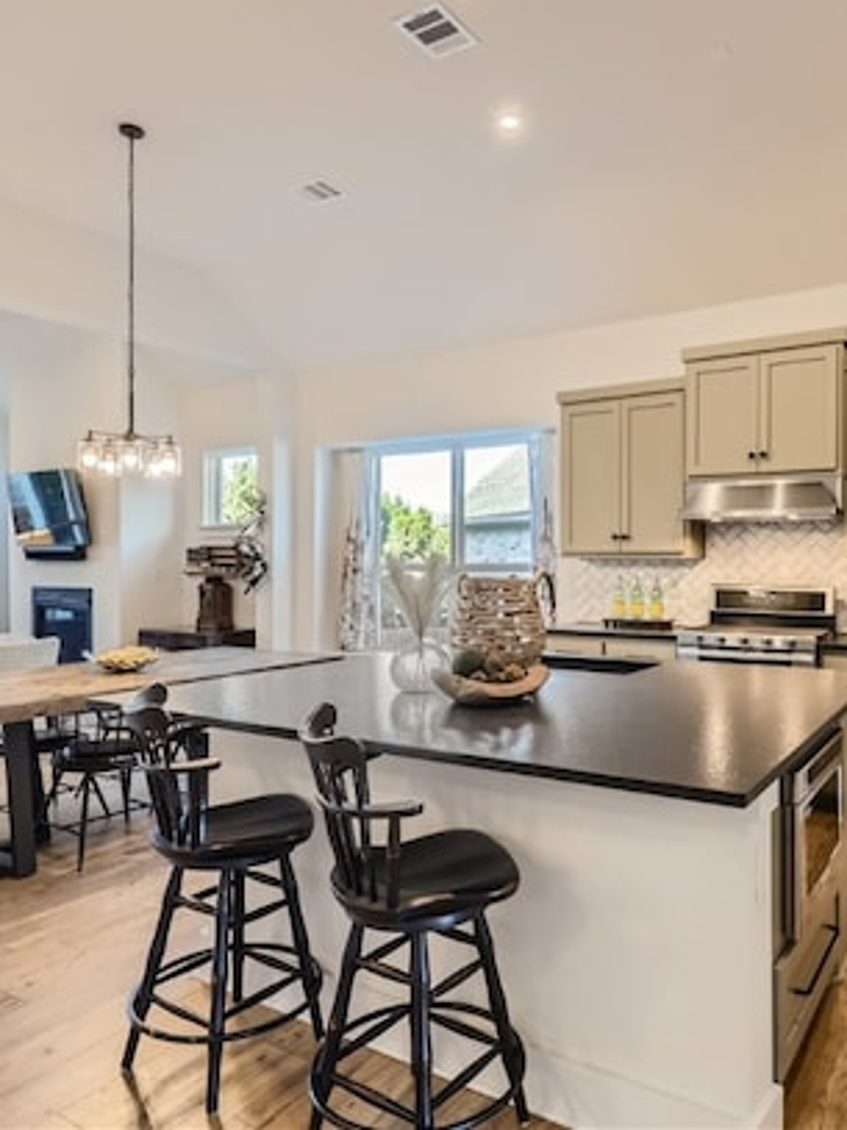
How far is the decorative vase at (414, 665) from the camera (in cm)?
254.9
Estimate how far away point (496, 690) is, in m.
2.350
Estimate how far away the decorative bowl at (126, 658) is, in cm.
411.7
